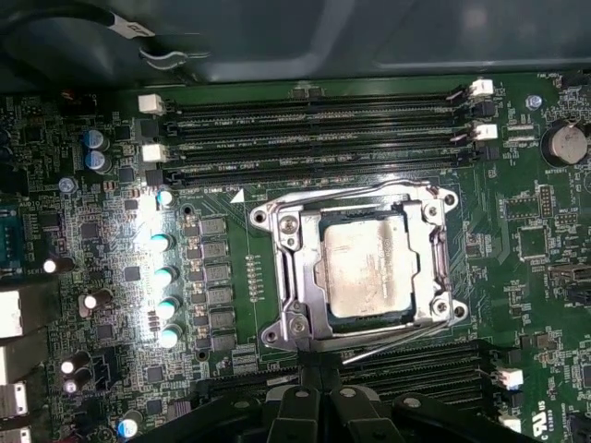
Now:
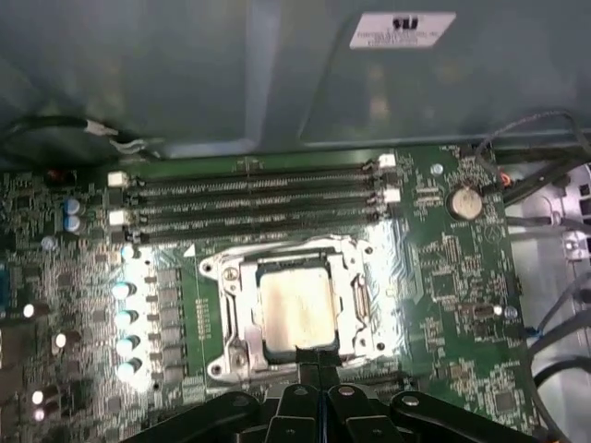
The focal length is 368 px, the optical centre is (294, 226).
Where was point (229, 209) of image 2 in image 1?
[284, 146]
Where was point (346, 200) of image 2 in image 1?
[425, 138]
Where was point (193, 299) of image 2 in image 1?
[243, 254]
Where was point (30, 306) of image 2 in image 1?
[51, 261]
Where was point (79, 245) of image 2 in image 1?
[105, 189]
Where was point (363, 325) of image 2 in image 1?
[441, 287]
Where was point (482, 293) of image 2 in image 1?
[577, 252]
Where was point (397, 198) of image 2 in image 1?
[494, 136]
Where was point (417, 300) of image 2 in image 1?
[503, 259]
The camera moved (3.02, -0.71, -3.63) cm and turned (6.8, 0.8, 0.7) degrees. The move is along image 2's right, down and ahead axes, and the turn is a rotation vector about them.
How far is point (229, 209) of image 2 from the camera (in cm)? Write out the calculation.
In image 1: (284, 146)
Lens distortion: small
With the camera's turn undone = (284, 146) rotated by (-6.8, -0.8, -0.7) degrees = (278, 191)
Shift in x = 278 - 229 = 49 px
Pixels from centre = 278 - 294 = -16 px
Depth = (focal length · move right - pixels from centre · move ahead) / shift = (368 · 3.02 - (-16) · (-3.63)) / 49 = (1111.36 - 58.08) / 49 = 1053.28 / 49 = 21.5 cm
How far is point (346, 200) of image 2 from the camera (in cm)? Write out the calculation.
In image 1: (425, 138)
Lens distortion: small
With the camera's turn undone = (425, 138) rotated by (-6.8, -0.8, -0.7) degrees = (416, 182)
Shift in x = 416 - 346 = 70 px
Pixels from centre = 416 - 294 = 122 px
Depth = (focal length · move right - pixels from centre · move ahead) / shift = (368 · 3.02 - 122 · (-3.63)) / 70 = (1111.36 - (-442.86)) / 70 = 1554.22 / 70 = 22.2 cm
